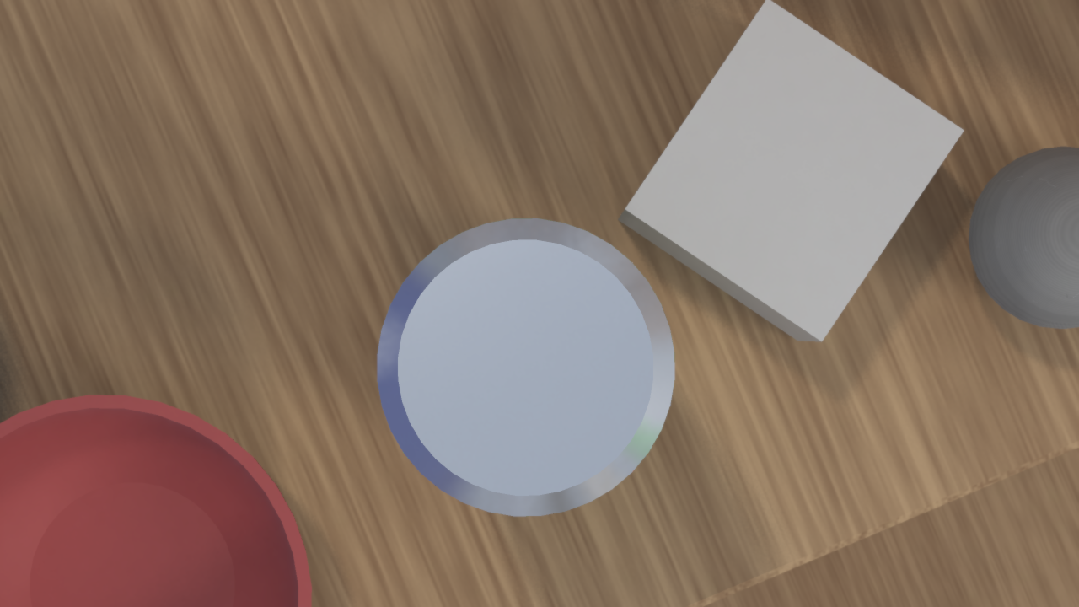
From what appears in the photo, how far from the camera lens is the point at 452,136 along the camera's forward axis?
467 millimetres

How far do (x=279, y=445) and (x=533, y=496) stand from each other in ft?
0.485

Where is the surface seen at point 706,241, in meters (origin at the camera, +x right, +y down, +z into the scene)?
(0.038, -0.014, 0.426)

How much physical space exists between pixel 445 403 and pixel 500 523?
0.139 m

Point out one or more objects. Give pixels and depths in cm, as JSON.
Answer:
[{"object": "block", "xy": [791, 174], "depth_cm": 42.7}]

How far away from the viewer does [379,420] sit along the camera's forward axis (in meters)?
0.466

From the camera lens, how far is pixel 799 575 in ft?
3.686

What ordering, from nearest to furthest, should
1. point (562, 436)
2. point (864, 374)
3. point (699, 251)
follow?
point (562, 436)
point (699, 251)
point (864, 374)

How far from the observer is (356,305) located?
466mm

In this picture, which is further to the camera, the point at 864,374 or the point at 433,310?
the point at 864,374

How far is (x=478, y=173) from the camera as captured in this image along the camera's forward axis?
0.467 metres

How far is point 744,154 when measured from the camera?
0.427 metres

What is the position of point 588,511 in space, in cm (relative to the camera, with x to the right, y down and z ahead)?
(1.2, 5.1, 46.5)

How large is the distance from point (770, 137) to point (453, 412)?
12.9 centimetres

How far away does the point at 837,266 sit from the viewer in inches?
16.79

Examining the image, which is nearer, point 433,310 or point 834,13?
point 433,310

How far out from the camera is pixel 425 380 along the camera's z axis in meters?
0.332

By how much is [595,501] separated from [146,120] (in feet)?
0.476
